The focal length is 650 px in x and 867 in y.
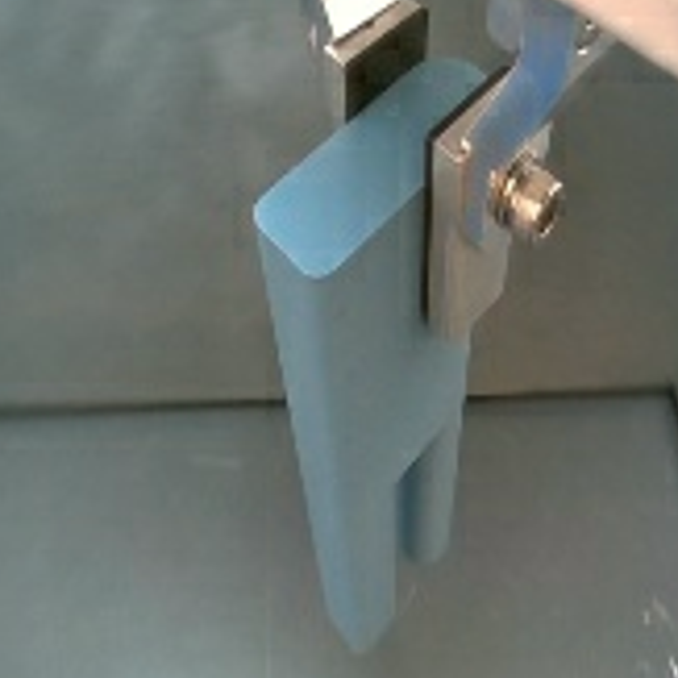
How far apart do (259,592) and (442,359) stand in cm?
20.1

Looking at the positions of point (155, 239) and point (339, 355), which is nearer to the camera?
point (339, 355)

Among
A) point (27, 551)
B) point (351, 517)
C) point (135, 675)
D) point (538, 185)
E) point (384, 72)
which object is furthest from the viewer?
point (27, 551)

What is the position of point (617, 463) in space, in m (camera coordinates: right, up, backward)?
(0.166, -0.056, -0.373)

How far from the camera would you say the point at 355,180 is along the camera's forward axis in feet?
0.43

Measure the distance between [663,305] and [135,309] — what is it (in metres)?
0.31

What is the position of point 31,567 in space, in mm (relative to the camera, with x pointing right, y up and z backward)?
(-160, -90, -344)

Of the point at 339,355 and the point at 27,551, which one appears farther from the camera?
the point at 27,551

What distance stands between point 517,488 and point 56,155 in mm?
290

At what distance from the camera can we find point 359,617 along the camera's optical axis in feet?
0.73

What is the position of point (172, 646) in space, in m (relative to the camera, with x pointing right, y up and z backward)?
(-0.083, -0.116, -0.324)

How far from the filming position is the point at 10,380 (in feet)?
1.25

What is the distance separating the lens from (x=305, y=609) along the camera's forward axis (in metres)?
0.33

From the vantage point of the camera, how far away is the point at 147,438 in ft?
1.25

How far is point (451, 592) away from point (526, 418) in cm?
10.0

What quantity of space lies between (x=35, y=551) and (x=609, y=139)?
35.9 cm

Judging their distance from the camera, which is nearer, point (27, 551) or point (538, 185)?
point (538, 185)

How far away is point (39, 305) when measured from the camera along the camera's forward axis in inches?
14.77

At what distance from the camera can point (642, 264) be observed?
378 mm

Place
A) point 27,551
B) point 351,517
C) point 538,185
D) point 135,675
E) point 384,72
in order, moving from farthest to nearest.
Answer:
1. point 27,551
2. point 135,675
3. point 351,517
4. point 384,72
5. point 538,185

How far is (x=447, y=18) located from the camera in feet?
1.17

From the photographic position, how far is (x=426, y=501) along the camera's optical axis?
0.720 feet

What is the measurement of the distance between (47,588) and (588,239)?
330 mm
